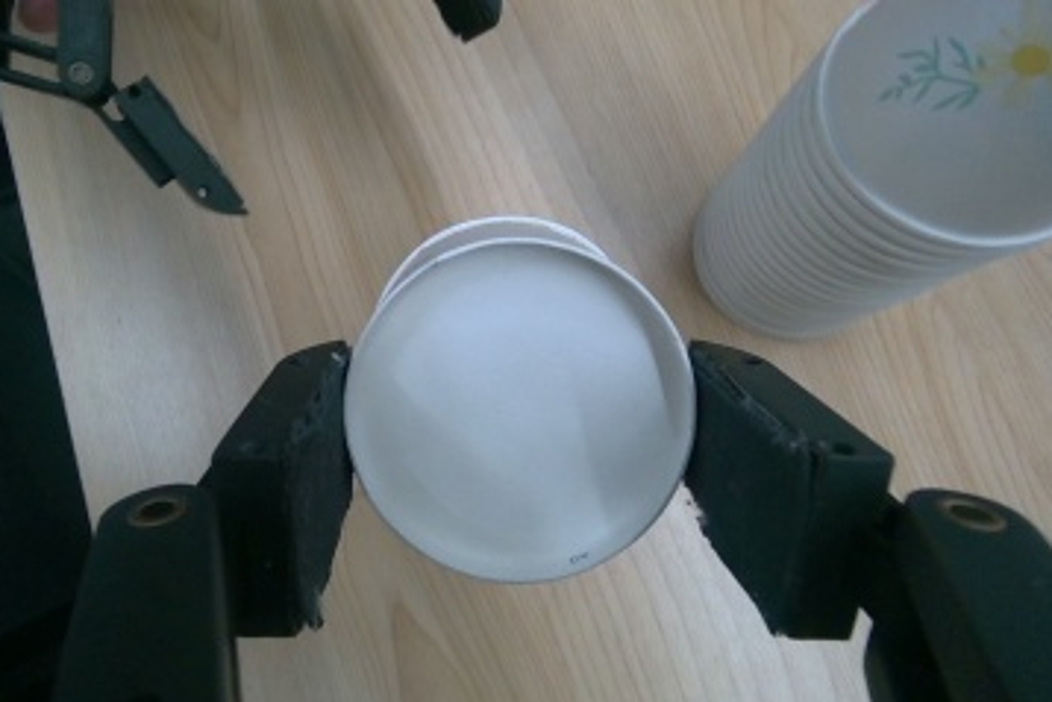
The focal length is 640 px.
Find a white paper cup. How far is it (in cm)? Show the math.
Pixel: (518, 389)
Edges: (345, 409), (692, 409)
Size in the image = 692 - 345 = 347 px
True size ≈ 4.9 cm
Distance from the camera = focal length × true size / size in the image = 640 × 4.9 / 347 = 9.0 cm
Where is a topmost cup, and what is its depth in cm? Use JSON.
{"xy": [953, 74], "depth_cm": 12.3}
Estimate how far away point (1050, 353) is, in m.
0.238
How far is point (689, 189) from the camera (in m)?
0.258
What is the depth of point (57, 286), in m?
0.263
